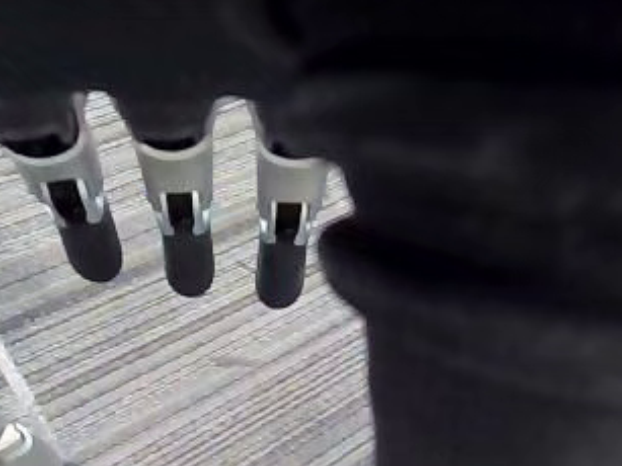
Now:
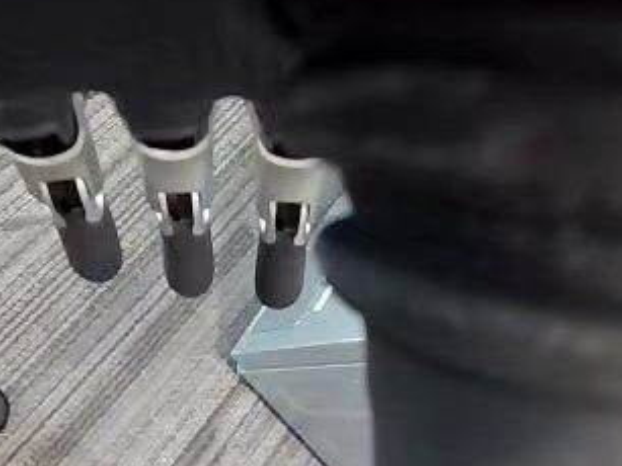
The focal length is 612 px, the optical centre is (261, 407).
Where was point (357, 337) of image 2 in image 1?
out of view
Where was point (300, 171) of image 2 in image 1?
on the gripper
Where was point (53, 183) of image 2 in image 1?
on the gripper
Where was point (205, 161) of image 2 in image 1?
on the gripper
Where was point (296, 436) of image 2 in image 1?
out of view
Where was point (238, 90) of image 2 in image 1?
on the gripper
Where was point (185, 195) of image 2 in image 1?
on the gripper
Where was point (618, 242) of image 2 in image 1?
on the gripper
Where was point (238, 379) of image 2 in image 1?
out of view
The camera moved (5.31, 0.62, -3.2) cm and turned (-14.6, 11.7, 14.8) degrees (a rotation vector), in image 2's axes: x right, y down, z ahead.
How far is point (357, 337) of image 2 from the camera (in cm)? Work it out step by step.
In image 1: out of view, so can't triangulate
Depth ≈ 55.6 cm
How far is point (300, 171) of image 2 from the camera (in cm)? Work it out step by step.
In image 1: it moves with the camera, so can't triangulate
Depth ≈ 12.9 cm
